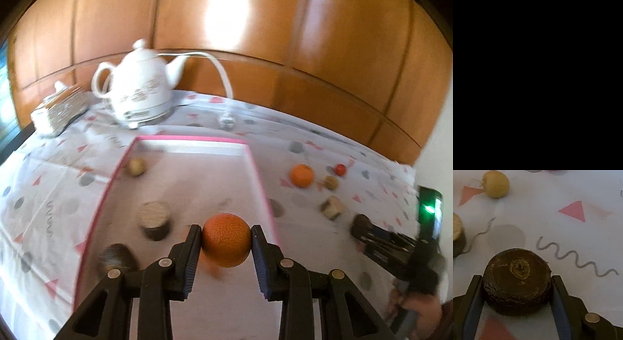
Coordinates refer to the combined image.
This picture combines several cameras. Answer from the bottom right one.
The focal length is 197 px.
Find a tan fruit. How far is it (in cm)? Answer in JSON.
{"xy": [496, 184], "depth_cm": 17.5}
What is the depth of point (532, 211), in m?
0.177
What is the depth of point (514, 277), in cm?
10.5
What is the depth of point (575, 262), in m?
0.142
